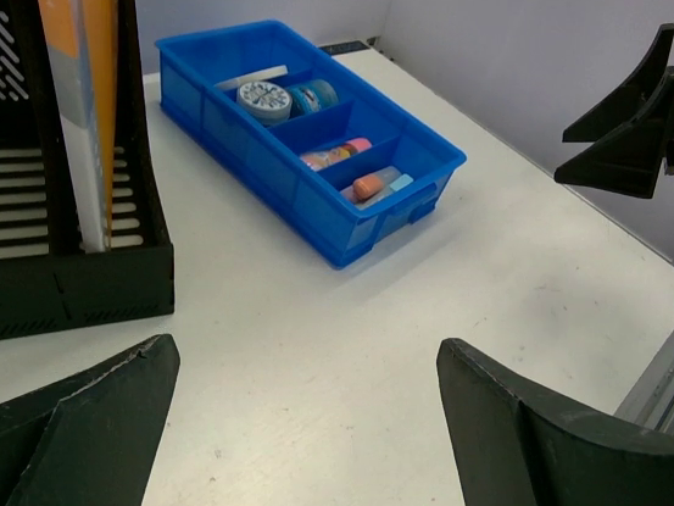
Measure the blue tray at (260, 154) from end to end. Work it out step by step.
Physical size ≈ 36.9 cm
Opposite edges: (165, 39), (415, 221)
Size in the image = √((415 - 165)² + (221 - 39)²) = 309 px
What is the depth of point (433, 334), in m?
0.490
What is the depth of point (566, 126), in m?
0.754
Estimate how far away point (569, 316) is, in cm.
55.4
